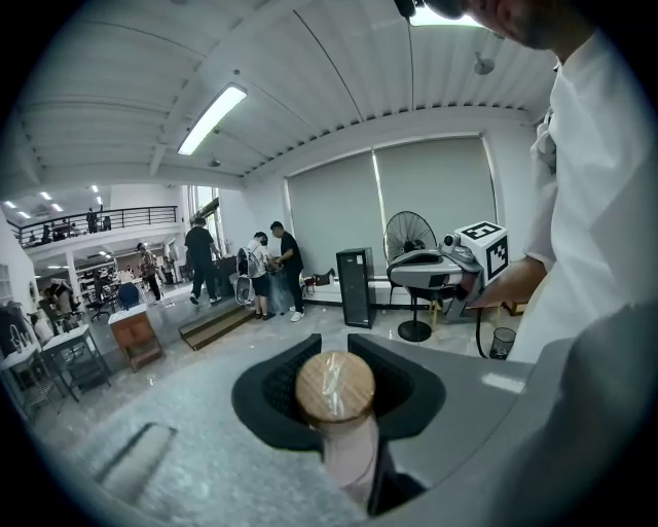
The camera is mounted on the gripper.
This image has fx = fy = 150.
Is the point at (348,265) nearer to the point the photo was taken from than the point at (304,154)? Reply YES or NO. YES
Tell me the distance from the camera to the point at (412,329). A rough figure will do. The point at (412,329) sits about 1.7 meters away.
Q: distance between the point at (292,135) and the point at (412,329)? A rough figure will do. About 3.3 meters, straight-line.
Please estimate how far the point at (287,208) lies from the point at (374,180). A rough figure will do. ~1.7 meters
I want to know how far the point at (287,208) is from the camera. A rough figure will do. Approximately 3.0 meters.
